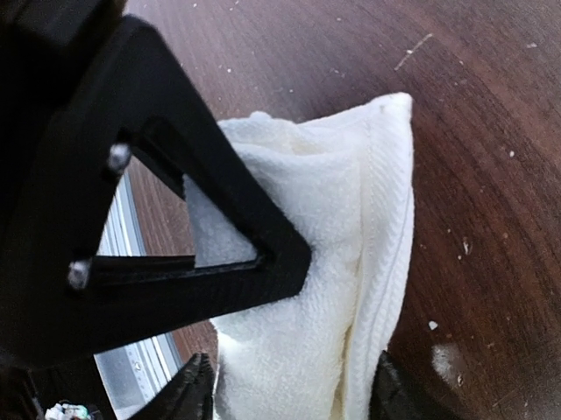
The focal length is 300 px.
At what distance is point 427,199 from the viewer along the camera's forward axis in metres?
0.08

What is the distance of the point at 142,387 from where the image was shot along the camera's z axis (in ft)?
0.94

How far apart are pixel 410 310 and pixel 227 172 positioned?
0.07m

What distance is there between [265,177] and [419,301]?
6.3 cm

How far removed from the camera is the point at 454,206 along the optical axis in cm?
7.9

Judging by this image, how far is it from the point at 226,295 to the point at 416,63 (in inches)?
3.56

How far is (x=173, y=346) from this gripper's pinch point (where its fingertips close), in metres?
0.18

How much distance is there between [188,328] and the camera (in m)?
0.19

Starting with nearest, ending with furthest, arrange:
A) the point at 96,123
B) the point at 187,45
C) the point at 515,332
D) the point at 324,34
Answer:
the point at 96,123, the point at 515,332, the point at 324,34, the point at 187,45

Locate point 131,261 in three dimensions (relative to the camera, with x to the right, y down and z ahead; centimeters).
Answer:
(-4.3, 1.5, 7.5)

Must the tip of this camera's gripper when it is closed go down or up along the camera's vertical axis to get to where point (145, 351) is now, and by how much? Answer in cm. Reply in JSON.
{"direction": "down", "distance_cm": 9.5}

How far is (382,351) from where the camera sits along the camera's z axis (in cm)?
8.5

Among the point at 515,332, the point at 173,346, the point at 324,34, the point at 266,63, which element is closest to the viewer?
the point at 515,332

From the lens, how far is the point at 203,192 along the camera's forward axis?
0.07 m

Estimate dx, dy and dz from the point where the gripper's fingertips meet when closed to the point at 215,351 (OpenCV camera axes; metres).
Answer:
(-0.046, 0.036, 0.077)

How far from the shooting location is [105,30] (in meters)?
0.04

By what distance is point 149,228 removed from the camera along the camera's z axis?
0.747 feet

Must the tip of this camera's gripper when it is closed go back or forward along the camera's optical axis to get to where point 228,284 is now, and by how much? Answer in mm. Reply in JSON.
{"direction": "back", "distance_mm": 22}

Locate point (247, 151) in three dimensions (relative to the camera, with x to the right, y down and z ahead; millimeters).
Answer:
(-10, -15, 75)

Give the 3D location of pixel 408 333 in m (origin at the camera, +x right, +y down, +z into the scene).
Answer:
(0.042, 0.043, 0.089)

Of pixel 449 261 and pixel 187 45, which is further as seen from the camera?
pixel 187 45

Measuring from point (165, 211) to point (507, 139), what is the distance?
204 mm

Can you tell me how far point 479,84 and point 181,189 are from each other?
0.308 feet

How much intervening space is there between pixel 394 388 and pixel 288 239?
0.05 meters

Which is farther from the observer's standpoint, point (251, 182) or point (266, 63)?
point (266, 63)

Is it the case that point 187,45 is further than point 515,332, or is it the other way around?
point 187,45

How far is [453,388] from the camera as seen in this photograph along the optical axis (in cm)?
7.6
